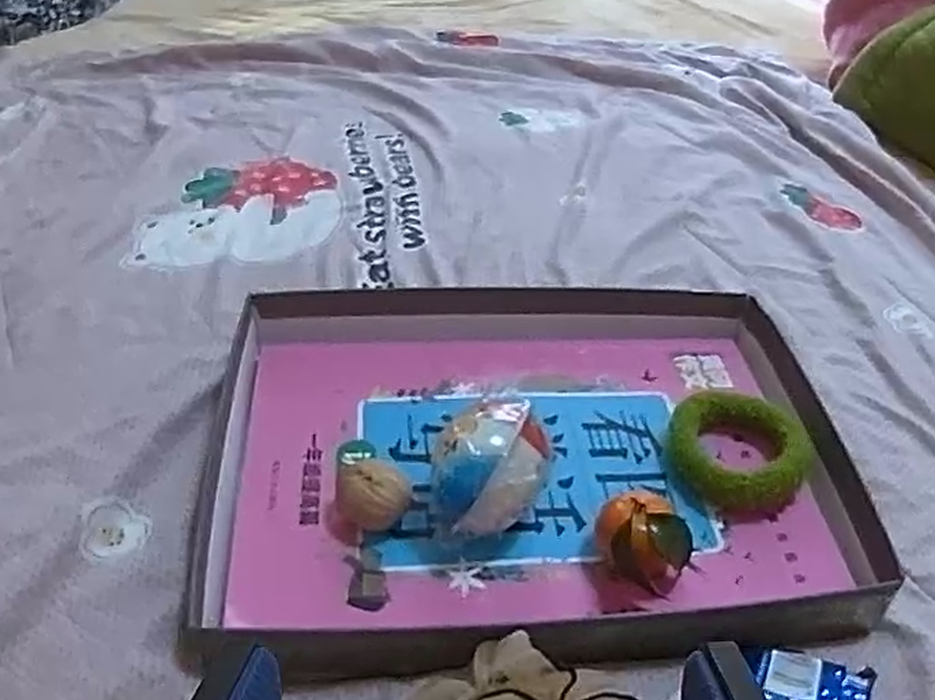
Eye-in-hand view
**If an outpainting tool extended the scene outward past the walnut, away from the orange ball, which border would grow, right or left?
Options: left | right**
left

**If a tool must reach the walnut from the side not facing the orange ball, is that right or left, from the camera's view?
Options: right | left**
left

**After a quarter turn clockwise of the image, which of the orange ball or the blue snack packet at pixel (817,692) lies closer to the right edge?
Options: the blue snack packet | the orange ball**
the orange ball

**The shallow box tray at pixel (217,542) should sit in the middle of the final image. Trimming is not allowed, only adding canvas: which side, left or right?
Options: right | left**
left

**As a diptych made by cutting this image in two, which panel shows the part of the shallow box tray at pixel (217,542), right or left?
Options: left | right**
left

